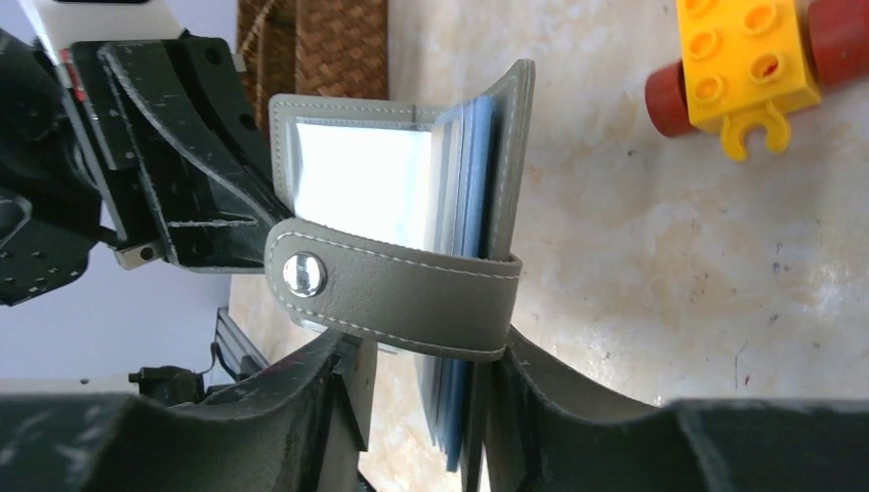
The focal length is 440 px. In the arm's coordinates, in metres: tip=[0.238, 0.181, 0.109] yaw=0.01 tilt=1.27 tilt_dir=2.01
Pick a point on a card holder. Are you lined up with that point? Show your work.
Card holder: at (423, 301)
Going straight down, the gripper lands at: (591, 316)
Offset right in the picture ≈ 0.052 m (measured in the arm's xy plane; from this camera angle, the point appears left of the landing spot)
Offset up in the picture ≈ -0.002 m
Picture right, in the arm's axes = (cos(yaw), sin(yaw)) = (cos(0.01), sin(0.01)) = (1.000, 0.010)
Picture up, in the arm's axes = (-sin(yaw), cos(yaw)) = (-0.010, 1.000)
Move = offset right × picture right + offset up × picture up = 0.052 × (1.000, 0.010) + (-0.002) × (-0.010, 1.000) = (0.052, -0.001) m
Target = tip + move = (0.238, 0.181) + (0.052, -0.001) = (0.290, 0.180) m
Length of the move = √(0.052² + (-0.001)²) = 0.052 m
Lined up (within 0.02 m)? 0.052 ≥ 0.02, so no
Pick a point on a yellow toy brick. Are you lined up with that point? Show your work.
Yellow toy brick: at (752, 84)
Going straight down, the gripper lands at: (591, 316)
Offset right in the picture ≈ 0.084 m
Offset up in the picture ≈ 0.067 m
Picture right, in the arm's axes = (cos(yaw), sin(yaw)) = (cos(0.01), sin(0.01)) = (1.000, 0.010)
Picture up, in the arm's axes = (-sin(yaw), cos(yaw)) = (-0.010, 1.000)
Move = offset right × picture right + offset up × picture up = 0.084 × (1.000, 0.010) + 0.067 × (-0.010, 1.000) = (0.083, 0.068) m
Target = tip + move = (0.238, 0.181) + (0.083, 0.068) = (0.321, 0.249) m
Length of the move = √(0.083² + 0.068²) = 0.107 m
Lined up (within 0.02 m)? 0.107 ≥ 0.02, so no
